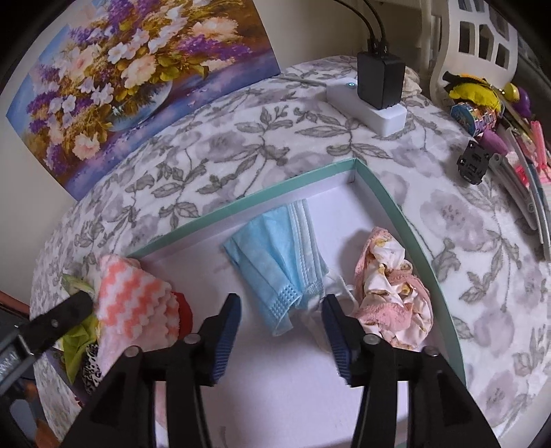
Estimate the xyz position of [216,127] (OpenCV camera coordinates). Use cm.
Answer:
(-9.8, -18.0, 28.5)

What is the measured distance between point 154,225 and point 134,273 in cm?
11.5

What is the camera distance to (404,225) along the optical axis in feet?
0.45

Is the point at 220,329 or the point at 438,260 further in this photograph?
the point at 438,260

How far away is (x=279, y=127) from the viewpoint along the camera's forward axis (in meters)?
0.25

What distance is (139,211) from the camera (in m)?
0.26

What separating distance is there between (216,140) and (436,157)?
0.29 m

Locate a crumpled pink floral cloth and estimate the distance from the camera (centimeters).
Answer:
[393,293], 12.1 centimeters

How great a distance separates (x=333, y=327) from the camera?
92 millimetres

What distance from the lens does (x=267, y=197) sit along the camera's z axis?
18.0 centimetres

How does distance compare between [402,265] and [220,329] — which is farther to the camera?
[402,265]

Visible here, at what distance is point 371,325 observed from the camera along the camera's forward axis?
0.362ft

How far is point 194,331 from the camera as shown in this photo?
168 millimetres

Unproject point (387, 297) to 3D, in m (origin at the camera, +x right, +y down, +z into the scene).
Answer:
(0.068, 0.034, 0.117)

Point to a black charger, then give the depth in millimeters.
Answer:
(375, 93), 174 millimeters

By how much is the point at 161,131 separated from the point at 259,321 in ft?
1.37

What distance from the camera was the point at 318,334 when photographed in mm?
142

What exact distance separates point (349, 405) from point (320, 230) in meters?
0.15

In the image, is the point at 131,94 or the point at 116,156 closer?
the point at 131,94

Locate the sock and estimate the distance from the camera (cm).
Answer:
(134, 300), 13.7 cm

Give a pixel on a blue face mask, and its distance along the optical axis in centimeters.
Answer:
(279, 262), 14.7 centimeters
